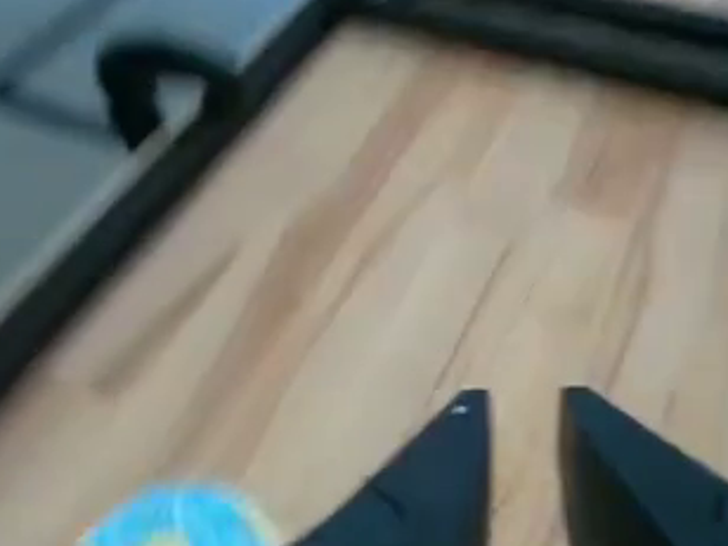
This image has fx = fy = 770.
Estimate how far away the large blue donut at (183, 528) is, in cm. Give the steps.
True size ≈ 6.4 cm
Opposite edges: (93, 525), (273, 525)
Size in pixels = 273 − 93 = 180 px
Depth = focal length × true size / size in pixels = 770 × 6.4 / 180 = 27.4 cm
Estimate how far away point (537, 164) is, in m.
0.419
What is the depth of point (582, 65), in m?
0.466
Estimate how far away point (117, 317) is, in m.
0.363
